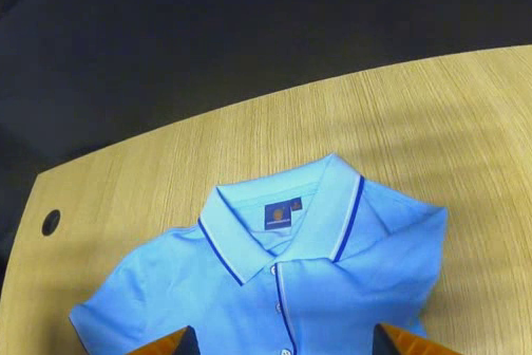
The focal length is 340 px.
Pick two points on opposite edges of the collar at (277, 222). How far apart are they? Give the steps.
Physical span: about 15.8 cm
Edges: (209, 241), (359, 200)
Span in the image = sqrt((359 - 209)^2 + (241 - 200)^2) = 156 px
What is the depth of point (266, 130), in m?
0.423
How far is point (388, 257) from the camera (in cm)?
26.1
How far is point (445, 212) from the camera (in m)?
0.256
